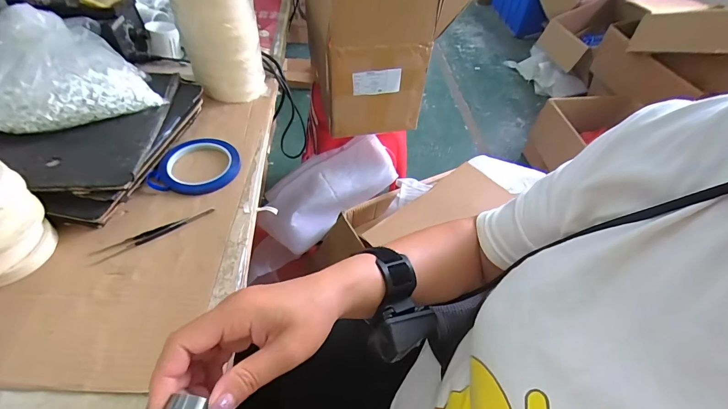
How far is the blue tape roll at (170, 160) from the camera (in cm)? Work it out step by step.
Edges: (146, 180), (241, 164)
Real size across the view ~ 13.2 cm
Apparent size = sqrt((241 - 146)**2 + (180 - 164)**2) = 96 px
Focal length ~ 350 px
Depth = focal length * real size / apparent size = 350 * 13.2 / 96 = 48.1 cm
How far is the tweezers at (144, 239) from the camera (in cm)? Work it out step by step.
Edges: (93, 255), (211, 208)
Real size across the view ~ 14.7 cm
Apparent size = sqrt((211 - 93)**2 + (255 - 208)**2) = 127 px
Depth = focal length * real size / apparent size = 350 * 14.7 / 127 = 40.5 cm
